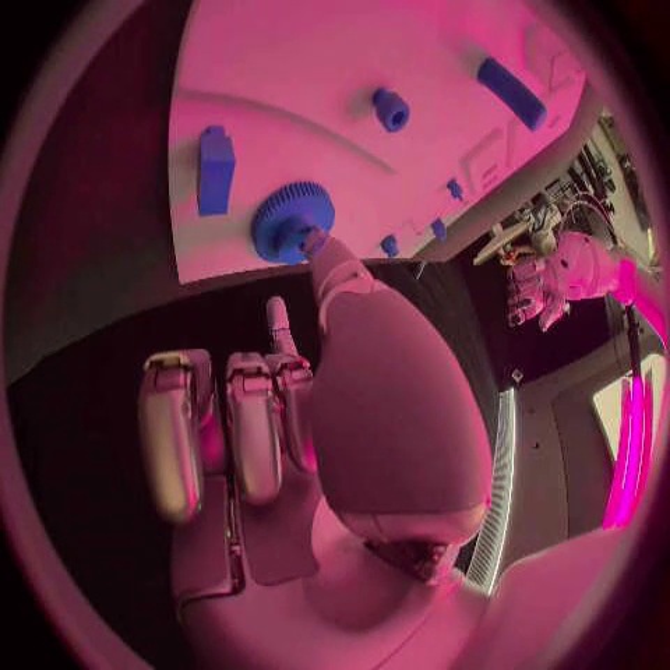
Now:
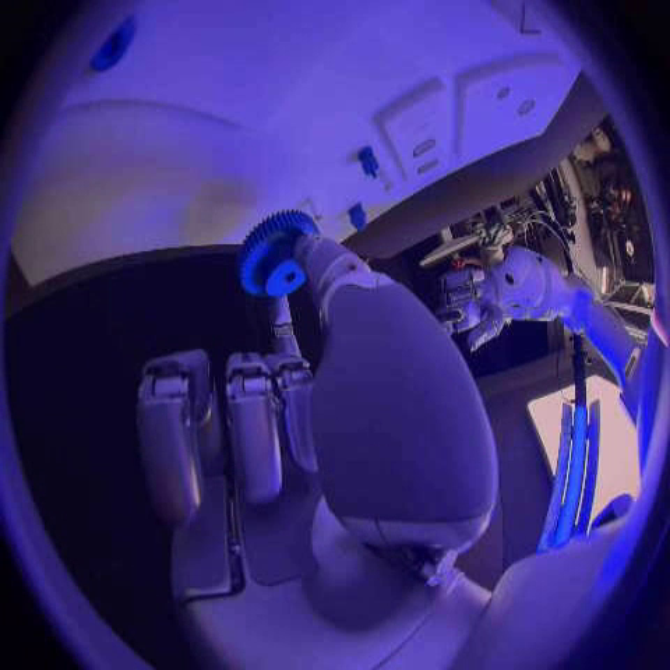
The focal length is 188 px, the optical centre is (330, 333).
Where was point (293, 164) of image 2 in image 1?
[412, 196]
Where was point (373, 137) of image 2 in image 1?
[459, 171]
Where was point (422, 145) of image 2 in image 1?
[489, 170]
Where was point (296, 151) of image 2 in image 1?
[416, 187]
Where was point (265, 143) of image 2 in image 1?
[403, 183]
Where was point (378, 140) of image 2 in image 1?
[461, 173]
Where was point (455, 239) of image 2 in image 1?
[506, 230]
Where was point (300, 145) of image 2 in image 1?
[419, 184]
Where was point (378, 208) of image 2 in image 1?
[451, 218]
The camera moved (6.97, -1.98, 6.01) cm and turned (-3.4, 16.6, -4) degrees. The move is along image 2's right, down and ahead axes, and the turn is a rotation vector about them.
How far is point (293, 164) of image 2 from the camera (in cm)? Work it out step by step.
Match in image 1: (412, 196)
Lens distortion: too large to triangulate
Depth ≈ 11.4 cm
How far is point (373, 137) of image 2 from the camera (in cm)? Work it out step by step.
Match in image 1: (459, 171)
Lens distortion: too large to triangulate
Depth ≈ 11.4 cm
